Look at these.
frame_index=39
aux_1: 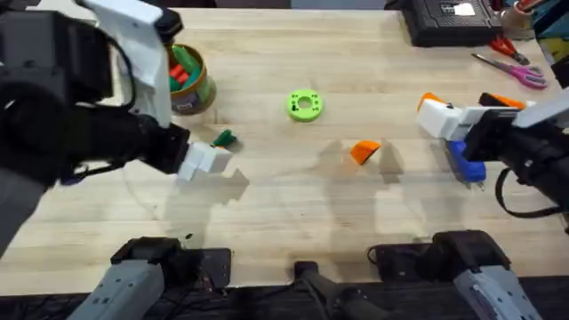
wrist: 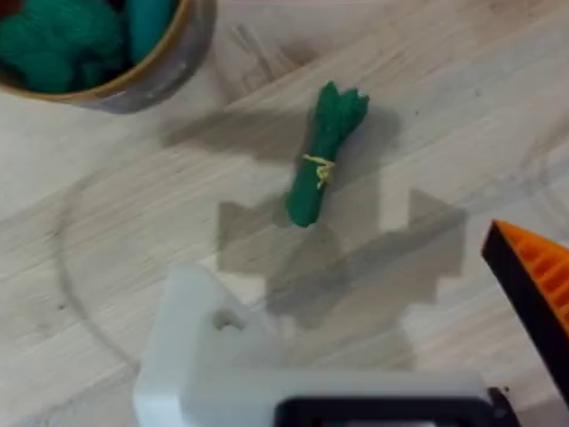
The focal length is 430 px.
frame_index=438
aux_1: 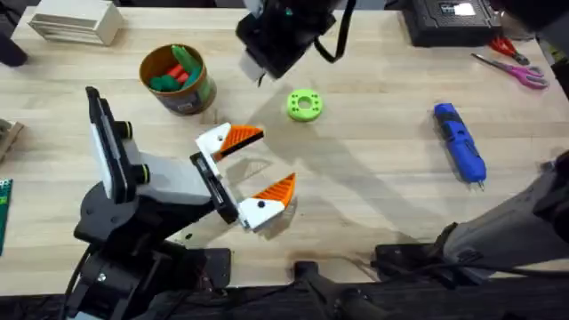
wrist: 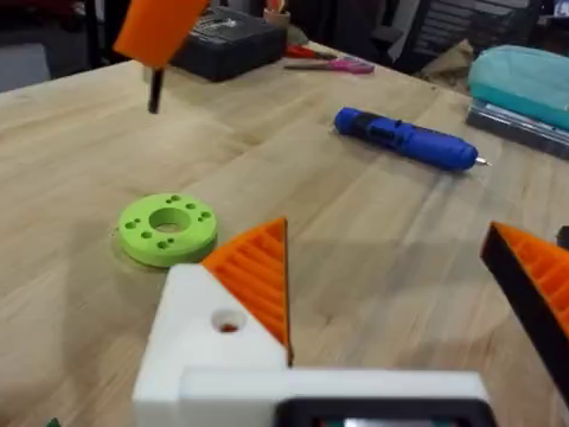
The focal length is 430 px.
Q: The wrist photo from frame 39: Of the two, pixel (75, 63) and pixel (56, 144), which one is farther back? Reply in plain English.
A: Farther: pixel (56, 144)
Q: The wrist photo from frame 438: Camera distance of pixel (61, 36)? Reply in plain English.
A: Approximately 3.088 m.
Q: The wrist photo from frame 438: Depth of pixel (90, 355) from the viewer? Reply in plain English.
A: 0.301 m or so.
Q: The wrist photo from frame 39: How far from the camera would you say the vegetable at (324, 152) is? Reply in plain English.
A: 0.294 m or so.
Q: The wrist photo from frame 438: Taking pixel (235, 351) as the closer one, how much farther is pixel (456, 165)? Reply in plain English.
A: That's about 0.477 m.
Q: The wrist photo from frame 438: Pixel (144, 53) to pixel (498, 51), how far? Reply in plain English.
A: Straight line: 0.783 m.
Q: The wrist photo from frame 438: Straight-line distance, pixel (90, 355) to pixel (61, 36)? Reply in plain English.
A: They're about 3.427 m apart.
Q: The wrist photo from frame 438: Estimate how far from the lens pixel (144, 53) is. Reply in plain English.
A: Close to 0.162 m.
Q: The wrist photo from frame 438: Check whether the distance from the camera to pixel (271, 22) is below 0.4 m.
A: No
